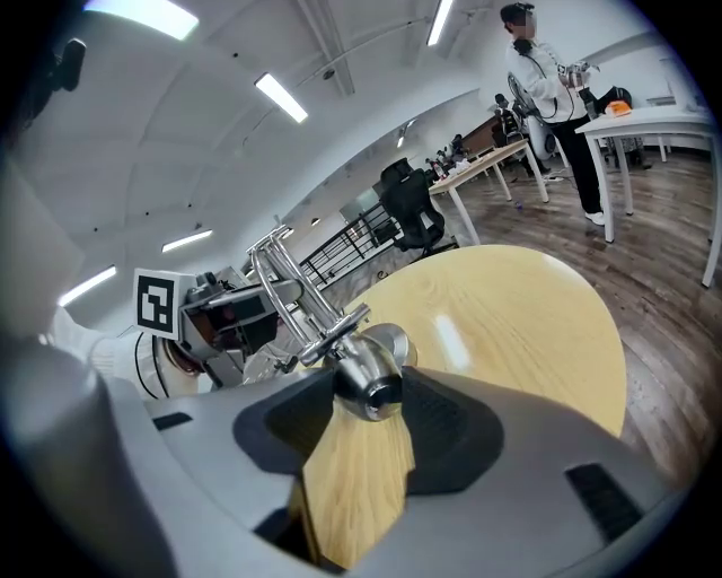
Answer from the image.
(1) Depth estimate for the tabletop at (x=508, y=317), please.
Solution: 0.18 m, roughly.
(2) How far apart are the tabletop at (x=508, y=317) and the point at (x=490, y=181) in real space, point to point?
Solution: Around 4.94 m.
(3) Estimate the camera's range to the point at (x=500, y=231).
Solution: Looks like 1.55 m.
(4) How much distance lies between the point at (x=500, y=231) and the point at (x=485, y=220), point to point?
Solution: It's about 0.52 m.
